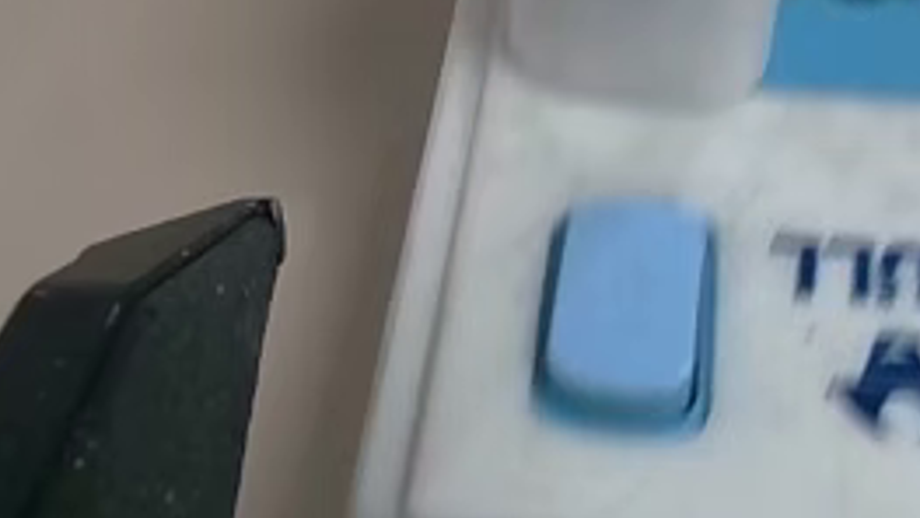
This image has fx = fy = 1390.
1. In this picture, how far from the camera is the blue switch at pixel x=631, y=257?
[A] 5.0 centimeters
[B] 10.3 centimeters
B
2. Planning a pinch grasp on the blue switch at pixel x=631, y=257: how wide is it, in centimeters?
1.2 centimeters.
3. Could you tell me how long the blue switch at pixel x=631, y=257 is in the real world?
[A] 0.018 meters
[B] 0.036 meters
A
